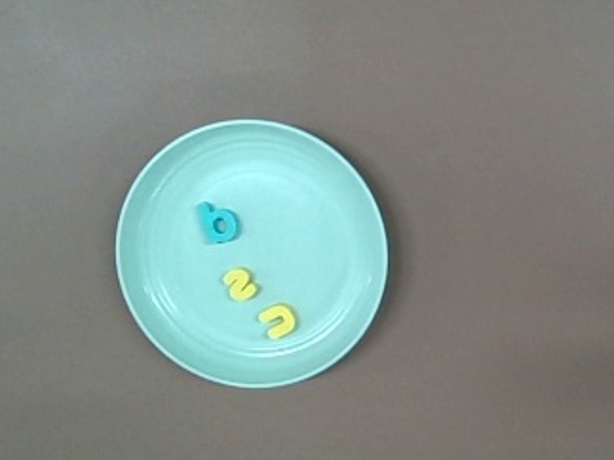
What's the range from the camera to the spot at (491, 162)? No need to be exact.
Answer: 21 inches.
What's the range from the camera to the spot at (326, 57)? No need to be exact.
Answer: 21 inches.
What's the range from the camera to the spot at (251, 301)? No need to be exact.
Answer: 22 inches.
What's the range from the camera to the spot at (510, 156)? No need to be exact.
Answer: 21 inches.
